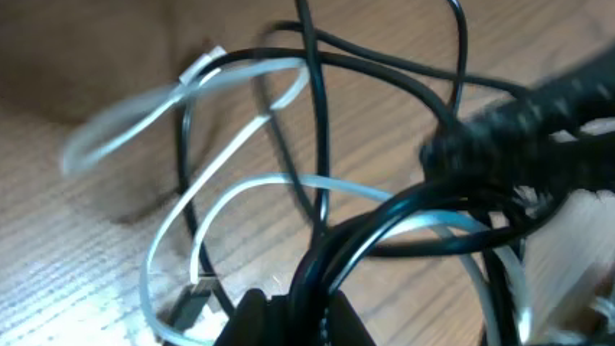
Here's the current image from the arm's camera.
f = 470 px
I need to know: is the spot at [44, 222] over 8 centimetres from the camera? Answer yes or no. yes
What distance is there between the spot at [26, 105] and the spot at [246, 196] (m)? 0.100 metres
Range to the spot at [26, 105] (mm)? 177 millimetres
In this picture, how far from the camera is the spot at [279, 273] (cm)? 23.6 centimetres
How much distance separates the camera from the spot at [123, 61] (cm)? 19.4 centimetres
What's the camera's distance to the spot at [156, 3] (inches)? 7.9 inches
